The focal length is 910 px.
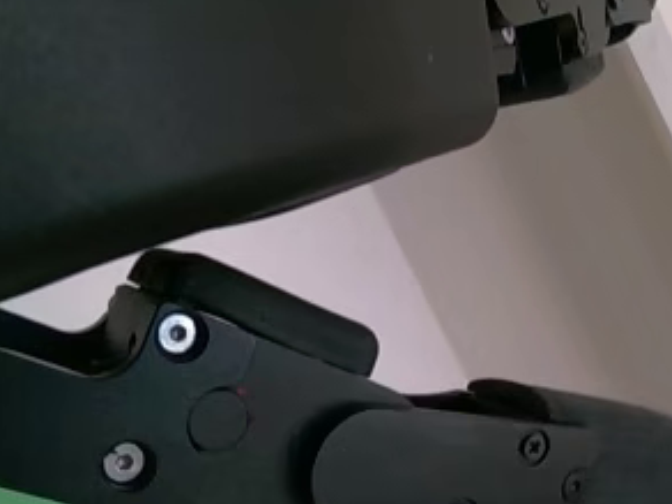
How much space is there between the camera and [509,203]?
673mm

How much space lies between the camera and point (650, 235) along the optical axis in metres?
0.649

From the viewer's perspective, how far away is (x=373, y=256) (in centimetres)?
64.6

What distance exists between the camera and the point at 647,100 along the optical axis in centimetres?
63.0

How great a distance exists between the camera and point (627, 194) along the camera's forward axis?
0.648 m

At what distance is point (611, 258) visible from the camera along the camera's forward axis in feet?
2.166
